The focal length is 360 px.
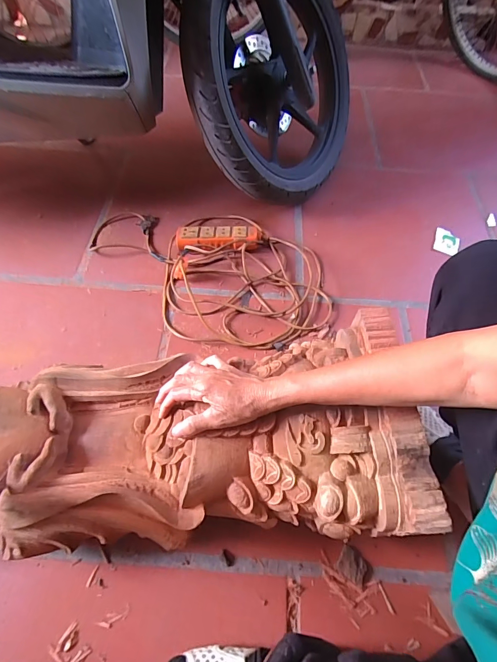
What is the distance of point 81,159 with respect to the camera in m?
1.027

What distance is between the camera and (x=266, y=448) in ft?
1.475

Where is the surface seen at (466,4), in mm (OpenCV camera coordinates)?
(954, -1429, 1555)

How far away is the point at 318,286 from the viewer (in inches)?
32.74

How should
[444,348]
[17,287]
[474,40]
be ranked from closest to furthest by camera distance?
[444,348] < [17,287] < [474,40]

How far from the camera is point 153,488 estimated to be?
1.519 ft

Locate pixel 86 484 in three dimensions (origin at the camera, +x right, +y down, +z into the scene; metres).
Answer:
(-0.205, 0.195, 0.452)

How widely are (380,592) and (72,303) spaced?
30.34 inches

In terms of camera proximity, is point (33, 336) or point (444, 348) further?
point (33, 336)

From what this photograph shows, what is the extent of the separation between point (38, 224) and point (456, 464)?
105.4 cm

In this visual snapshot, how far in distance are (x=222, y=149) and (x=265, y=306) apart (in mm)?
338

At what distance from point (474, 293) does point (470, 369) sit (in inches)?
3.64

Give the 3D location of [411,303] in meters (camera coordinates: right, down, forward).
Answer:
(0.375, -0.063, 0.821)

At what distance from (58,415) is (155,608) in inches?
12.17

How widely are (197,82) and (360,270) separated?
53.2 cm

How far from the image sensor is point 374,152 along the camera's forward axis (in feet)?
3.736

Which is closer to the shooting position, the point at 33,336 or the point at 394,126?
the point at 33,336

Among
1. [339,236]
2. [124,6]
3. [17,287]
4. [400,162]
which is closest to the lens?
[124,6]

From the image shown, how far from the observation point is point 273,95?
80.6cm

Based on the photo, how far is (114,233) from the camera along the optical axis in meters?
0.882

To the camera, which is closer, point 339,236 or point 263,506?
point 263,506

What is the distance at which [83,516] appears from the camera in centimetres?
44.4

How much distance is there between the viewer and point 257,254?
2.838 ft
